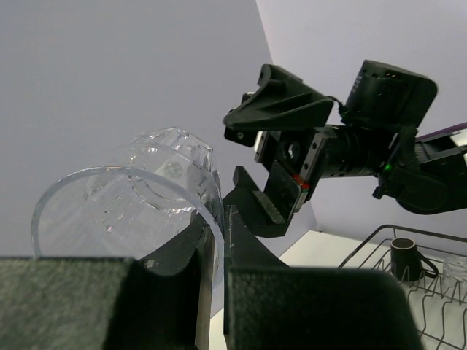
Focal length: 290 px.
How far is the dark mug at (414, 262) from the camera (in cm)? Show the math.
Real span ≈ 8.8 cm
Edge pixels: (414, 242), (414, 281)
Apparent span = 281 - 242 = 39 px
Distance from the camera = focal length * real span / apparent span = 290 * 8.8 / 39 = 65.4 cm
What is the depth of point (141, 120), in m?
0.633
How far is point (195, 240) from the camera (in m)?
0.095
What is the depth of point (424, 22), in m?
0.570
